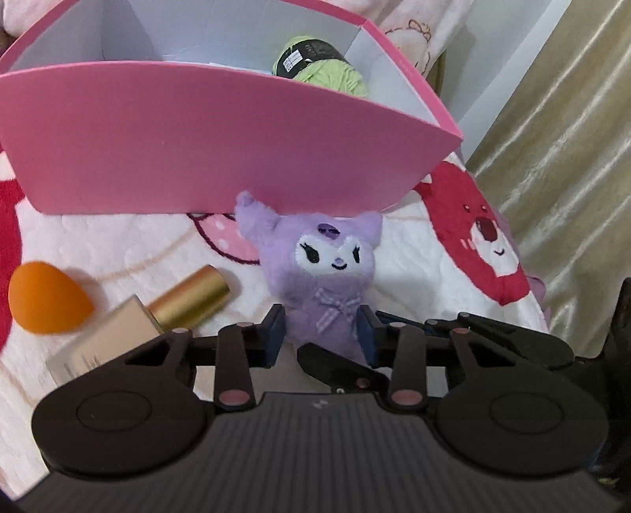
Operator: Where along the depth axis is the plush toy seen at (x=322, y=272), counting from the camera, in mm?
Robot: around 162 mm
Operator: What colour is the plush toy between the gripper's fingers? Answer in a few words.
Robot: Light purple and white
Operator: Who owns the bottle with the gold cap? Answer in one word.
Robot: Unknown
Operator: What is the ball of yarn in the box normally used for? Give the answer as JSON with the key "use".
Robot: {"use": "knitting or crocheting"}
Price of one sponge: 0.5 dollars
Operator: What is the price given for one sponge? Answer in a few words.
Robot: 0.5 dollars
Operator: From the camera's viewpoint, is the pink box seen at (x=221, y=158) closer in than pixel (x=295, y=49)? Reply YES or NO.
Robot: YES
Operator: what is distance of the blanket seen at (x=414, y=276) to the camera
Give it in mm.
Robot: around 238 mm
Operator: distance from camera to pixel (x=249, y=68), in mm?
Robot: around 275 mm
